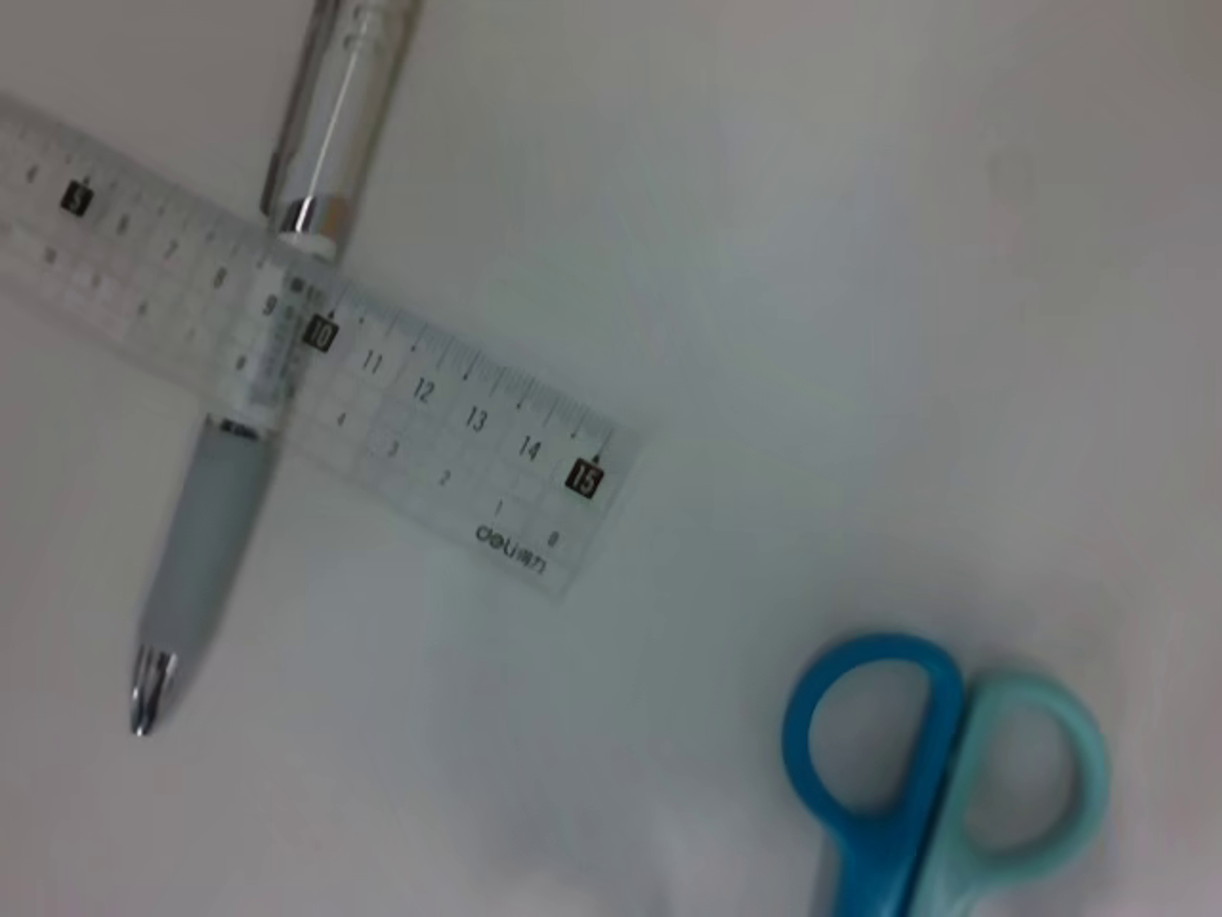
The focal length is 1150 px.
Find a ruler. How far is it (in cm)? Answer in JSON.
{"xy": [440, 428], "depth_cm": 19.5}
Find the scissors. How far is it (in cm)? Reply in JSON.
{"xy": [909, 858], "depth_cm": 18.7}
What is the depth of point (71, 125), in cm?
20.1
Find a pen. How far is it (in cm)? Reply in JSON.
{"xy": [354, 37], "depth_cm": 18.8}
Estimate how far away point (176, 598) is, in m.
0.19
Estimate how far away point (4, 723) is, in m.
0.20
